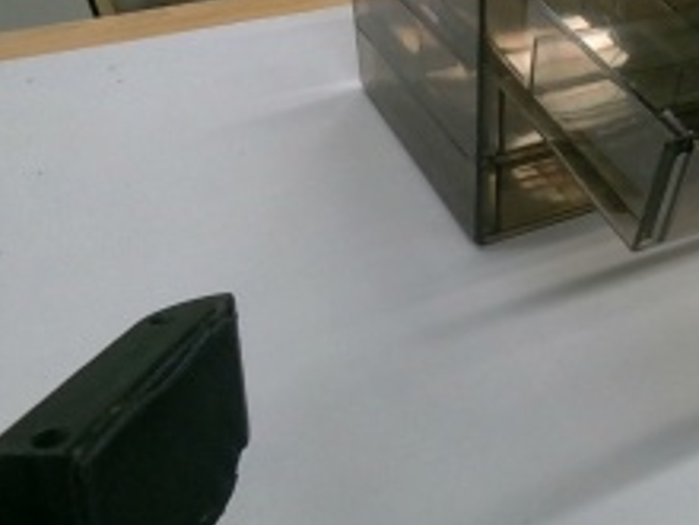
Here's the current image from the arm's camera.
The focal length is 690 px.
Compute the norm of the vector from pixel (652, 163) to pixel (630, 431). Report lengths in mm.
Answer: 86 millimetres
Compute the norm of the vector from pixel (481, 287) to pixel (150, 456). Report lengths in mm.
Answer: 178 millimetres
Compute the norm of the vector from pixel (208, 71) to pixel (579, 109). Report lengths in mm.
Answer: 248 millimetres
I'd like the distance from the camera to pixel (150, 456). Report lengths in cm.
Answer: 7.3 centimetres
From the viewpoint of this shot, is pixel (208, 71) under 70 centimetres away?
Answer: Yes
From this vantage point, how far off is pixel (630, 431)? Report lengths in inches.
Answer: 7.4 inches
